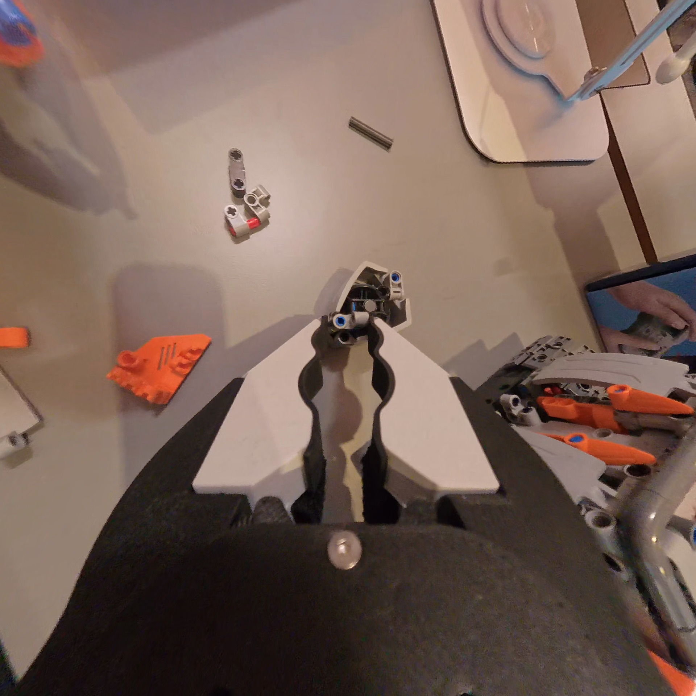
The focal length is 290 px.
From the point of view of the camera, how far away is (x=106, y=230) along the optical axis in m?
0.143

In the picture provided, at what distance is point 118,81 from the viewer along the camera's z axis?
0.492ft

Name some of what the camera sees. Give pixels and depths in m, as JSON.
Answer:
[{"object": "dark axle", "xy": [371, 133], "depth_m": 0.191}, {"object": "beige table", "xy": [376, 207], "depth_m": 0.193}, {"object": "orange panel", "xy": [158, 367], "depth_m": 0.142}]

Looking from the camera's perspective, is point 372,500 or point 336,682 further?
point 372,500

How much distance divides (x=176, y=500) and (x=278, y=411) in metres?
0.029

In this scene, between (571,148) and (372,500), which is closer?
(372,500)

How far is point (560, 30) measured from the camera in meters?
0.259

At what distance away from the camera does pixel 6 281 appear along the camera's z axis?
129 mm

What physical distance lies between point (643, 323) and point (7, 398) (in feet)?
1.244

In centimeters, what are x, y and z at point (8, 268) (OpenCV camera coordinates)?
(-15.0, -3.5, 13.0)

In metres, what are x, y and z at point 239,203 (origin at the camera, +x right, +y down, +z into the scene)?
(-0.061, -0.082, 0.164)

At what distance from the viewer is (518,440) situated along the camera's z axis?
7.4cm

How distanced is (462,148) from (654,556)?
25.1cm

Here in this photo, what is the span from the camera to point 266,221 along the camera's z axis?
16.9 cm

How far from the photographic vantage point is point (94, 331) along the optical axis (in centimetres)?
13.8

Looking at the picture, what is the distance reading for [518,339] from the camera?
22.1 cm

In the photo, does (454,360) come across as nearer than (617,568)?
No

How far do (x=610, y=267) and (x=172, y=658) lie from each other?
0.362 m
